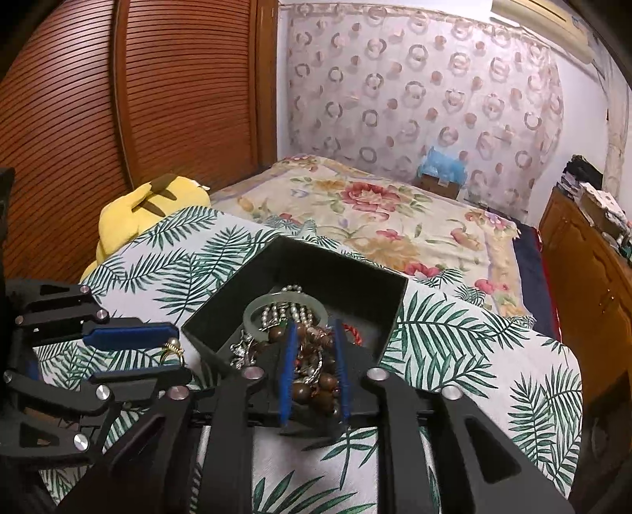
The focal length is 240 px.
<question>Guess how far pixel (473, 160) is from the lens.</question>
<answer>The camera is 1.44 meters from pixel (473, 160).</answer>
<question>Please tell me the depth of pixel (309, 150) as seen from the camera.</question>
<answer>It's about 2.07 meters away.</answer>
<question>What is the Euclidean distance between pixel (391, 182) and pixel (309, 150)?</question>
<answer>Just about 1.18 meters.</answer>
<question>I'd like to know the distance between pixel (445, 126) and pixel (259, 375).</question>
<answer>It comes to 2.01 meters.</answer>
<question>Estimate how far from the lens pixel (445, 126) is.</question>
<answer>Pixel (445, 126) sits about 1.42 meters away.</answer>
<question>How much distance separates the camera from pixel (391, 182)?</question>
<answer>1.18 meters.</answer>
